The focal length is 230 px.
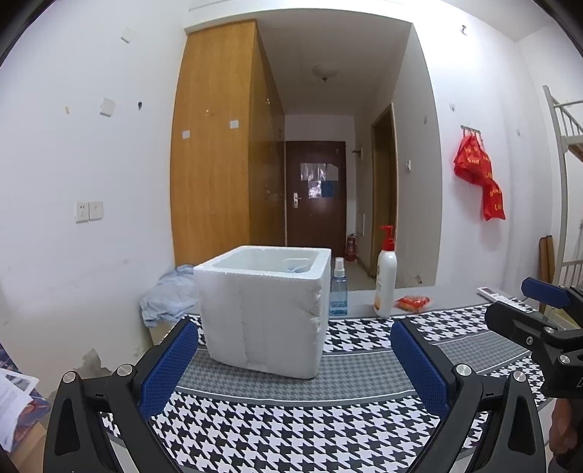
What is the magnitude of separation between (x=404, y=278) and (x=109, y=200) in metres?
2.260

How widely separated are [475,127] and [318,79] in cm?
201.7

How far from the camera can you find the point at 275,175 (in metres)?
2.841

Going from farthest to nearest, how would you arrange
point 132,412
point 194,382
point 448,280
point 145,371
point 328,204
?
point 328,204 > point 448,280 > point 194,382 > point 145,371 > point 132,412

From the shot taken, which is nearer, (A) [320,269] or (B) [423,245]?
(A) [320,269]

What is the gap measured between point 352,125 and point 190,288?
12.384 feet

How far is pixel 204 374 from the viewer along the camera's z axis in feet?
0.971

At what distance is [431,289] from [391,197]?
2.209m

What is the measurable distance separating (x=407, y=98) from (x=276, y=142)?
5.477ft

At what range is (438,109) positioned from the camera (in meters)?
1.193

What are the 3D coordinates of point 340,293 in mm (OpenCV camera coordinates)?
(109, 125, 493)

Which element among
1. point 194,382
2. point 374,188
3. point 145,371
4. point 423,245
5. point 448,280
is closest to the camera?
point 145,371

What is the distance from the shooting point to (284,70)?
7.368 feet

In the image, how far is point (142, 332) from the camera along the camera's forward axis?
1.093 meters

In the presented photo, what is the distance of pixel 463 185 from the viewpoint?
125.3 centimetres

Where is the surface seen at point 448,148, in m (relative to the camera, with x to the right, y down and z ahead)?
(1.047, -0.614, 1.228)

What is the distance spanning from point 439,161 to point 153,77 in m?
1.981

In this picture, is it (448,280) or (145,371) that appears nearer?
(145,371)

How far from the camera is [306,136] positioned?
3828 mm

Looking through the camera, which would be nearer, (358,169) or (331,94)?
(331,94)

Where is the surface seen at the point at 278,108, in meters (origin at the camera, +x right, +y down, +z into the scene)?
(-0.186, -1.809, 2.934)

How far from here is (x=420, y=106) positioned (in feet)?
4.619

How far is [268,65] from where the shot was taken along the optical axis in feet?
6.491
